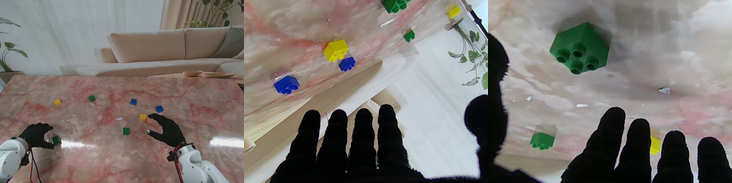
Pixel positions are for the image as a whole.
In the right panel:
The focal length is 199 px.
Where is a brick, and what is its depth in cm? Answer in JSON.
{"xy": [580, 48], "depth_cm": 14.0}
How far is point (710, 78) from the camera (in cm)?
19.0
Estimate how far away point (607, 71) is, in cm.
19.8
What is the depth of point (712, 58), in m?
0.166
